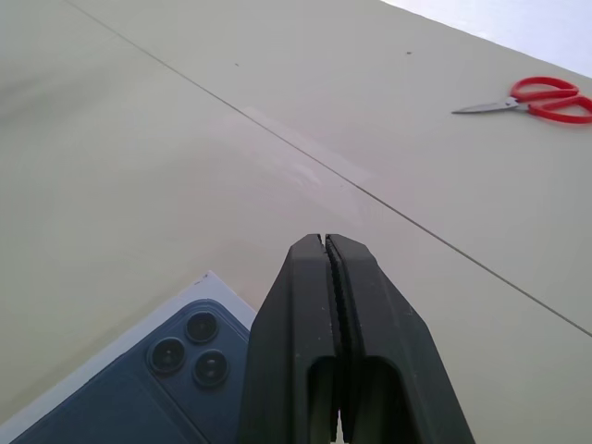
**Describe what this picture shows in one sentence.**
A dark gripper points over a pale surface with a thin seam across it, with red-handled scissors at the upper right and a dark blue object with three round camera-like lenses at the lower left.

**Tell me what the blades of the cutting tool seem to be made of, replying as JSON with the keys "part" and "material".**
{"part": "blades", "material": "metal"}

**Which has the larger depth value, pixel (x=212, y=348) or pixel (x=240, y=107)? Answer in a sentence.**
It's pixel (x=240, y=107).

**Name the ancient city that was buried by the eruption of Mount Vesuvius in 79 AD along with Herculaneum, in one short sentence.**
The city was Pompeii.

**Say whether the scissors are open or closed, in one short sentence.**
The scissors are closed.

